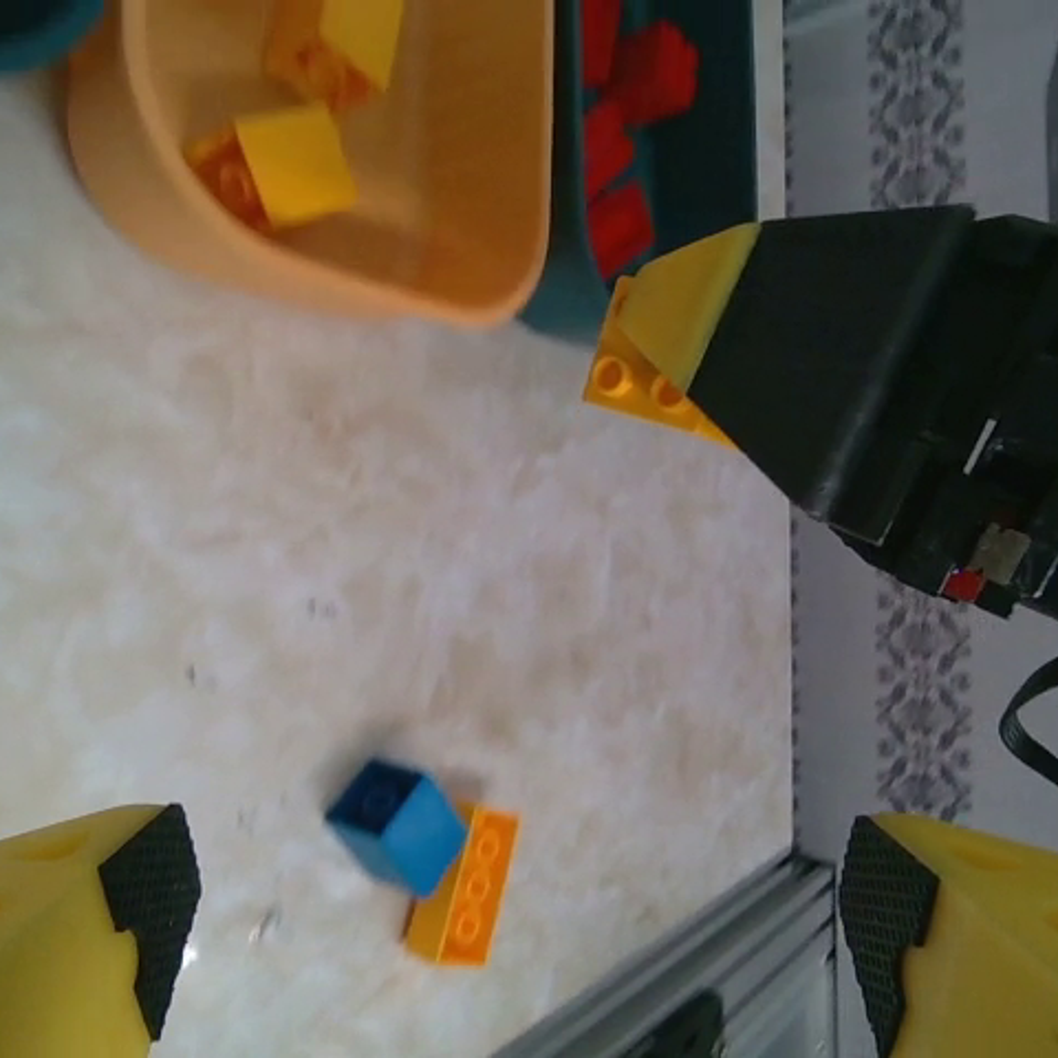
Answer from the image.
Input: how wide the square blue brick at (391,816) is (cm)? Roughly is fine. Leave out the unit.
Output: 5
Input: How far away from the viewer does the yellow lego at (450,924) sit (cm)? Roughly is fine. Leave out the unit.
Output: 35
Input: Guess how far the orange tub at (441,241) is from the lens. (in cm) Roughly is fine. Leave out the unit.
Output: 36
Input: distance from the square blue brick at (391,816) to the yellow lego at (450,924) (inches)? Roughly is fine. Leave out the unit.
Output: 3
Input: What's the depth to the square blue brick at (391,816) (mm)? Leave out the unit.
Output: 315
